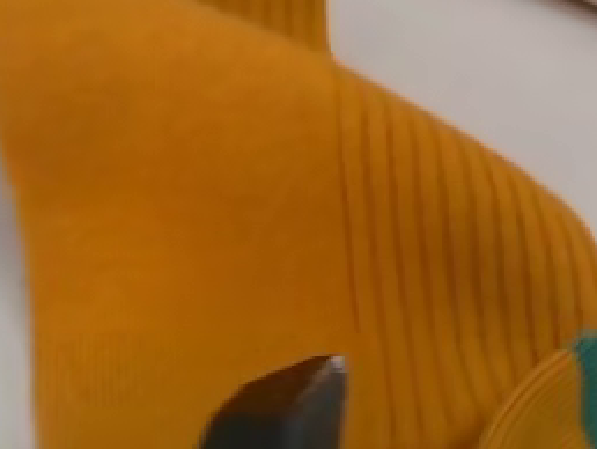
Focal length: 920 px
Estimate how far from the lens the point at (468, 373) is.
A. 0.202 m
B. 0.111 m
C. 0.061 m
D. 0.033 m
B
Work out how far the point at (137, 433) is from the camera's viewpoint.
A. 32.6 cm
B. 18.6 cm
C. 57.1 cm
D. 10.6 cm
D
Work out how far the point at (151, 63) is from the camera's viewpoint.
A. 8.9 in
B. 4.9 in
B
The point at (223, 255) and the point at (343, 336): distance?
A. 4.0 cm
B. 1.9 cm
B
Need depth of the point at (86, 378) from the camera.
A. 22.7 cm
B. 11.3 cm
B
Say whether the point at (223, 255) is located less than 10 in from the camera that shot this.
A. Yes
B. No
A
